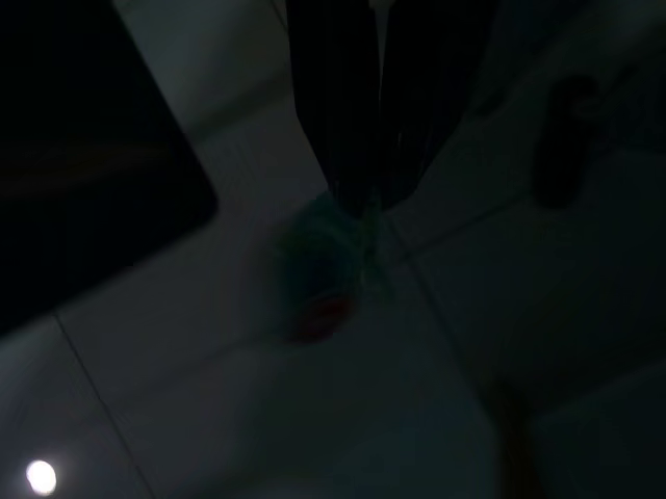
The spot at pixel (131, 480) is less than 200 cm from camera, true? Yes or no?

Yes.

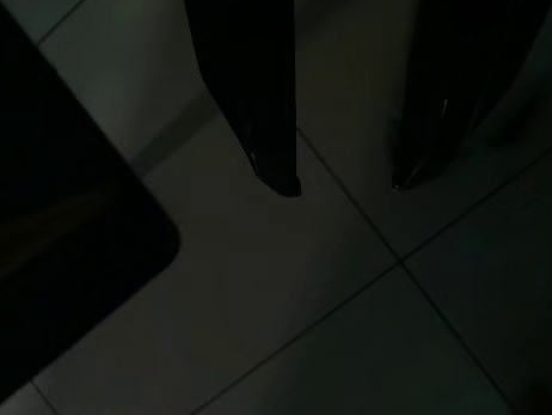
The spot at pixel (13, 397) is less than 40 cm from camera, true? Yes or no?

No.

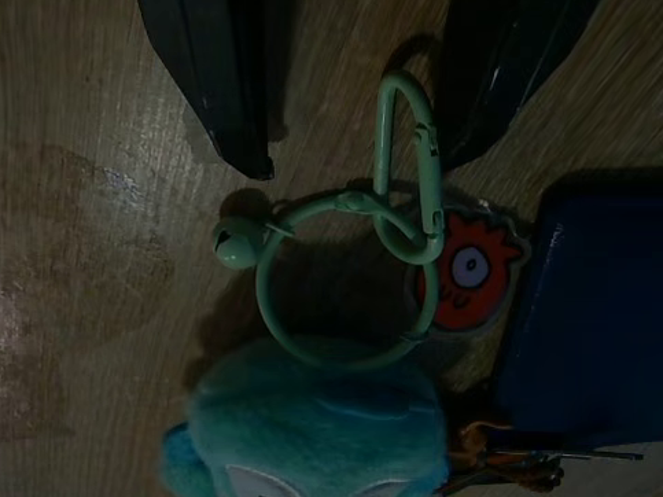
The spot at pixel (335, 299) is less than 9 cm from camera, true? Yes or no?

No.

